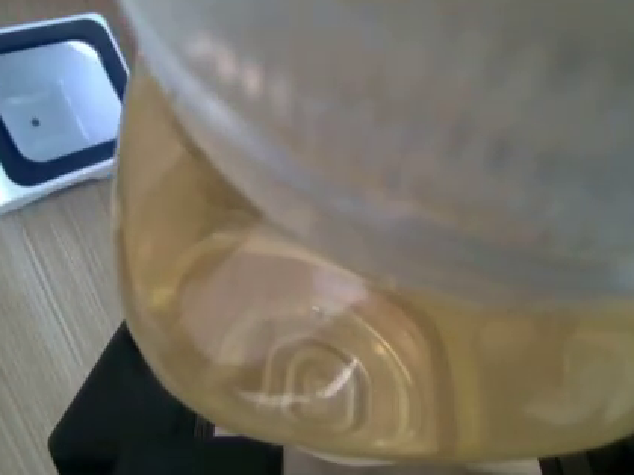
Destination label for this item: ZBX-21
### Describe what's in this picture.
A blurry close-up of a clear, amber-tinted container with a pale translucent part across the top, with a white and dark blue tub on a wood-grain surface behind it and black parts along the bottom edge.

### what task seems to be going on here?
Probably handling a clear container

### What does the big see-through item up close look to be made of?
Clear plastic, by the look of it

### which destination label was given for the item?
The destination label is ZBX-21.

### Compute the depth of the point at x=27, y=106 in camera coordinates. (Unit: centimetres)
27.8 cm

